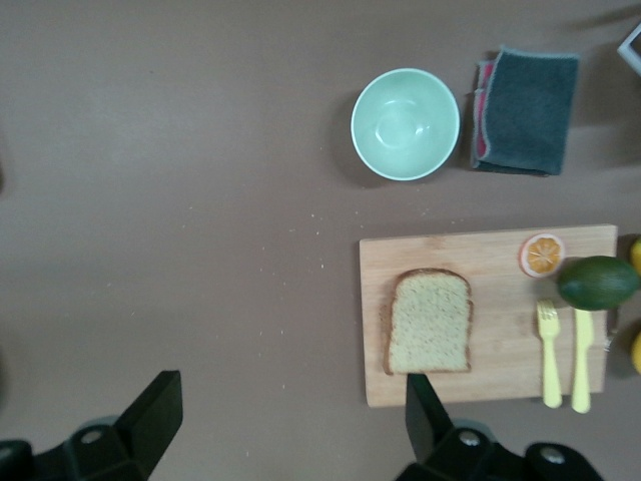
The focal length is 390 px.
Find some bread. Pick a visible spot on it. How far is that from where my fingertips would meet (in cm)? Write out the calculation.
Where the fingertips would meet: pixel (297, 383), depth: about 16.4 cm
Bread: pixel (431, 313), depth: about 49.7 cm
Forward = object depth - fingertip depth = 49.7 - 16.4 = 33.3 cm
Right of the fingertips: about 15.0 cm
Down from the fingertips: about 3.1 cm
Total distance = sqrt(forward^2 + right^2 + down^2) = sqrt(33.3^2 + 15.0^2 + 3.1^2) = 36.7 cm
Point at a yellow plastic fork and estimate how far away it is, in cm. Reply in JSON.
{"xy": [546, 313], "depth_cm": 50.3}
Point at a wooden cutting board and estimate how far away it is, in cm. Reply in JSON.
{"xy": [506, 363], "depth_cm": 52.8}
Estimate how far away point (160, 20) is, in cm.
45.7
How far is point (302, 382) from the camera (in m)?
0.550
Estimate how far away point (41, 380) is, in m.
0.552
